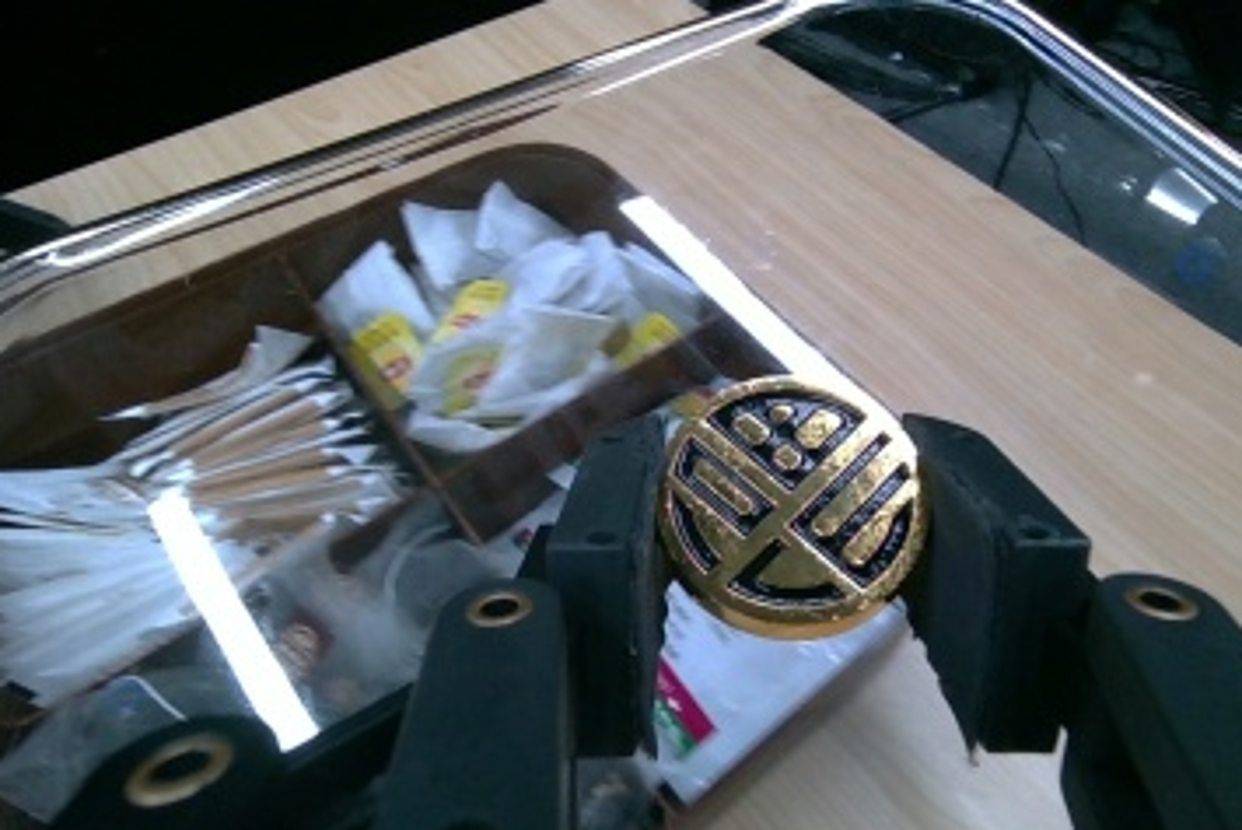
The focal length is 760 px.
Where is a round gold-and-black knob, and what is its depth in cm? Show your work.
Location: (788, 509)
Opposite edges: (667, 462), (915, 558)
Apparent size = sqrt((915 - 667)**2 + (558 - 462)**2) = 266 px
Physical size ~ 3.2 cm
Distance = focal length * physical size / apparent size = 760 * 3.2 / 266 = 9.1 cm
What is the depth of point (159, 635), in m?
0.208
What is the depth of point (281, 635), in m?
0.207
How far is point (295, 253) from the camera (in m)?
0.291
